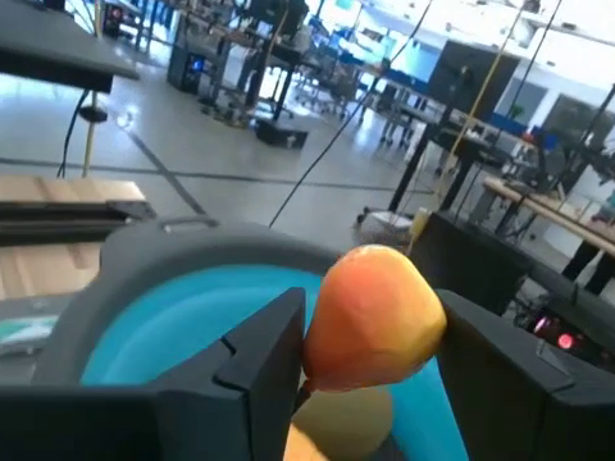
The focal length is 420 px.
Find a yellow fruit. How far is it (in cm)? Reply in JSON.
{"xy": [344, 414], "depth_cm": 19.1}
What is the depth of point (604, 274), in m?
2.18
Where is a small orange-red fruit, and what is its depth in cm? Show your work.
Location: (374, 306)
Edges: (375, 245), (375, 386)
Span in the image = 386 − 245 = 141 px
True span ≈ 3.2 cm
Distance = focal length × true span ÷ span in the image = 420 × 3.2 ÷ 141 = 9.5 cm
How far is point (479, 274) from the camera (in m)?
2.20
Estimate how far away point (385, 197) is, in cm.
427.9
